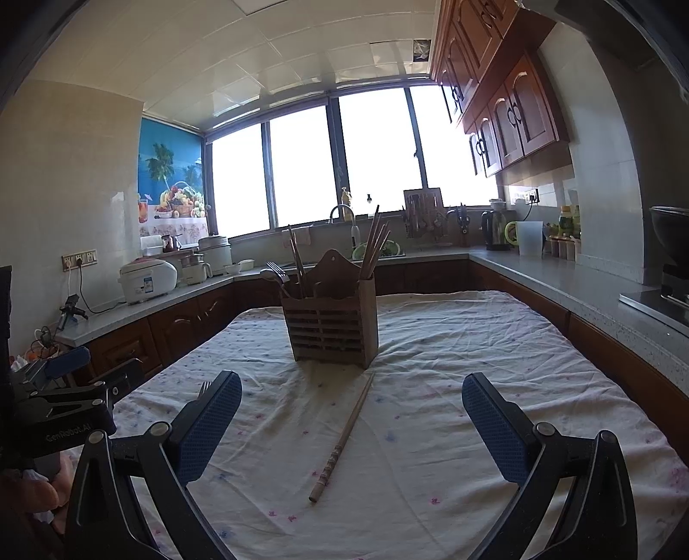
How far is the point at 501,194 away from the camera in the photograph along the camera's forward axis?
1.80m

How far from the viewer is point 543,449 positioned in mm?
52

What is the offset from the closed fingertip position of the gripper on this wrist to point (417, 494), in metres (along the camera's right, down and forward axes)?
(0.055, 0.130, 0.042)

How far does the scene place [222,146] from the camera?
7.065ft

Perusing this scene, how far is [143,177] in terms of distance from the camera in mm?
1418

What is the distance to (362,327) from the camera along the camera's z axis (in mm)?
398

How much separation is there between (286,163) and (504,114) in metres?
1.81

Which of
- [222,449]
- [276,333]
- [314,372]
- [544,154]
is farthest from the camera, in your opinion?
[544,154]

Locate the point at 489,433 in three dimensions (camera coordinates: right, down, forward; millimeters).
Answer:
(51, 50, 77)

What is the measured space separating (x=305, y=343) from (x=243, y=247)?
198.2 cm

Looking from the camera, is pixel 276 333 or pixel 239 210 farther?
pixel 239 210

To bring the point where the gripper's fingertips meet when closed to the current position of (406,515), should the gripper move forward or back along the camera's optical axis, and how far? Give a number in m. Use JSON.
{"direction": "forward", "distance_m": 0.022}

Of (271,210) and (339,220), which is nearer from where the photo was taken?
(339,220)

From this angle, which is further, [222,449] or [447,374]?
[447,374]

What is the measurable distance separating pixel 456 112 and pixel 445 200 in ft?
2.40

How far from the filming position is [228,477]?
199 millimetres

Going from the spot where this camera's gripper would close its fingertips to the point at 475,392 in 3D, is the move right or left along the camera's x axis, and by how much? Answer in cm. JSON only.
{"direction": "right", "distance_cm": 4.9}

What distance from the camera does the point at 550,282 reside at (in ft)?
1.77

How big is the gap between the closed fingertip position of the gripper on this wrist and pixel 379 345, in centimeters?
36.2

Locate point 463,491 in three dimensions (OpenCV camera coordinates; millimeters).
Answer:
(94, 163, 161)

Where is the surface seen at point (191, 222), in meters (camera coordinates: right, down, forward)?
(-1.429, -0.655, 2.020)

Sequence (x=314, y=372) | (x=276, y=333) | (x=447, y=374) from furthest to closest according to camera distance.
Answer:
(x=276, y=333)
(x=314, y=372)
(x=447, y=374)

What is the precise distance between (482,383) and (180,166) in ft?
8.61

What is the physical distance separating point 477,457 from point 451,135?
2299 millimetres

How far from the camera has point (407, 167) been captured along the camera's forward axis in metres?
1.94

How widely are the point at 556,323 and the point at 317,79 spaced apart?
7.650 ft

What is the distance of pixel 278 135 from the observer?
6.787 feet
